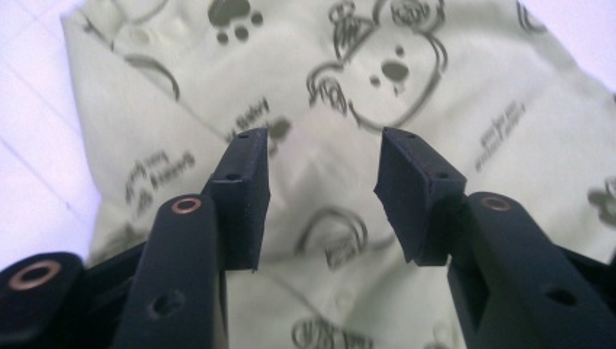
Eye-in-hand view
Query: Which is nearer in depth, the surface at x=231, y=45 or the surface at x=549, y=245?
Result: the surface at x=549, y=245
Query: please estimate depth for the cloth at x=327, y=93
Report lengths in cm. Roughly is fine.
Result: approx. 18 cm
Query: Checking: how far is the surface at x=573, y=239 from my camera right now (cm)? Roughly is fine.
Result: approx. 17 cm
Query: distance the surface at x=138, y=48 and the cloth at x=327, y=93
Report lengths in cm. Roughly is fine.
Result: approx. 11 cm
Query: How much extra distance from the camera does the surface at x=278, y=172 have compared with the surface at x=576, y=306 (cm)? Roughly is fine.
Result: approx. 12 cm
